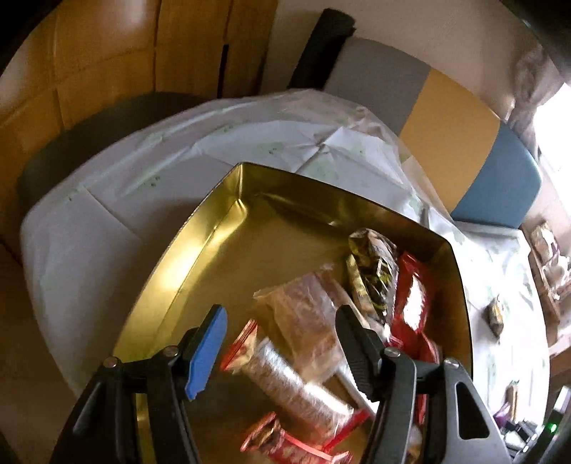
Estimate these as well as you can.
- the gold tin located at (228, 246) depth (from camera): 0.209 meters
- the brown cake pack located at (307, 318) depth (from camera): 0.150 meters
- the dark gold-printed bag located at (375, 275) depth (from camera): 0.168 meters
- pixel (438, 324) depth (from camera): 0.188 meters
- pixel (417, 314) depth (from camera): 0.179 meters
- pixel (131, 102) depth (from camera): 0.462 meters
